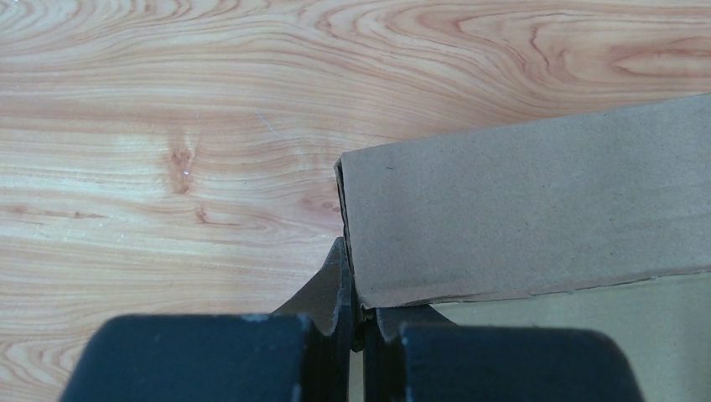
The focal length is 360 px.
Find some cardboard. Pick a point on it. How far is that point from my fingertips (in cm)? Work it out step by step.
Where the fingertips would meet: at (358, 246), depth ≈ 14.9 cm
Cardboard: at (556, 204), depth ≈ 9.0 cm
Ahead = object depth − fingertip depth = 9.0 − 14.9 = -5.9 cm
Right of the fingertips ≈ 5.0 cm
Down from the fingertips ≈ -1.7 cm
Distance = √(ahead² + right² + down²) = √((-5.9)² + 5.0² + (-1.7)²) = 7.9 cm
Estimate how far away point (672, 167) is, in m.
0.089
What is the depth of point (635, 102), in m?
0.184
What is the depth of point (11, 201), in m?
0.213
